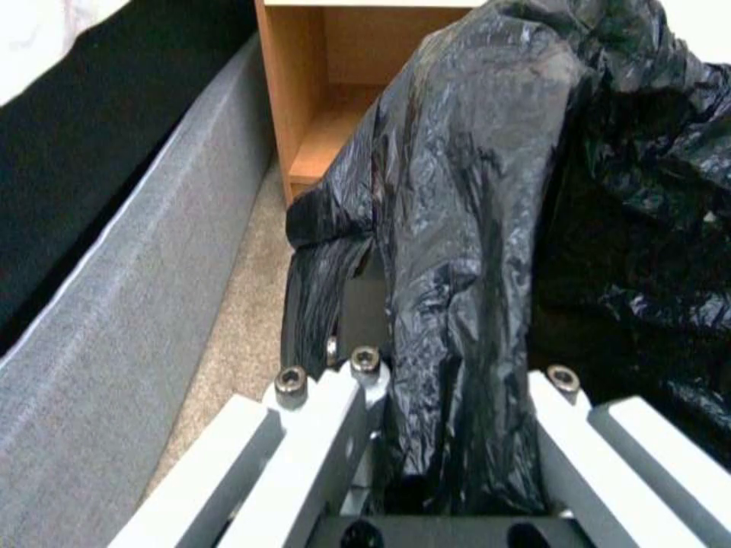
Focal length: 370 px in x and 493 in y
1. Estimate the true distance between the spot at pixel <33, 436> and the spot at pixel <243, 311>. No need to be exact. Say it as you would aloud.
twenty-nine centimetres
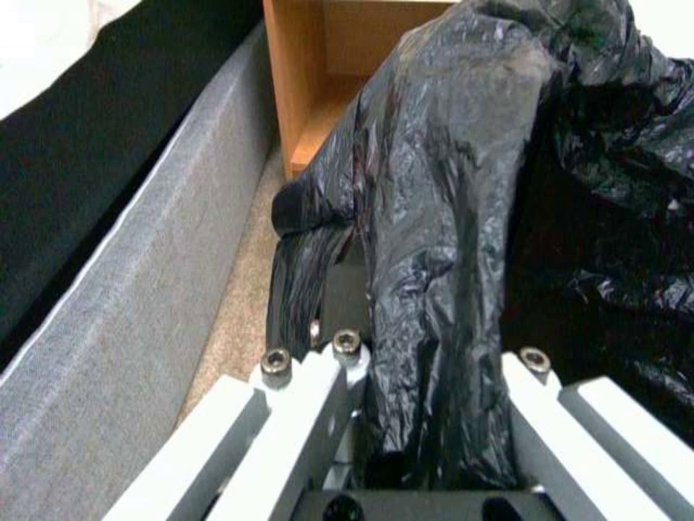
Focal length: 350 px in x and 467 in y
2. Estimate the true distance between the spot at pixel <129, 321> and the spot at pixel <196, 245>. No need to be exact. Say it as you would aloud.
thirteen centimetres
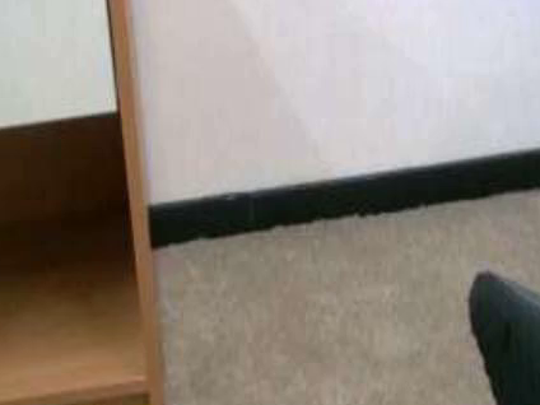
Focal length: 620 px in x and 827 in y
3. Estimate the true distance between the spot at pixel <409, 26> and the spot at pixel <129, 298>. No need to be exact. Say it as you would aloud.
forty-five centimetres
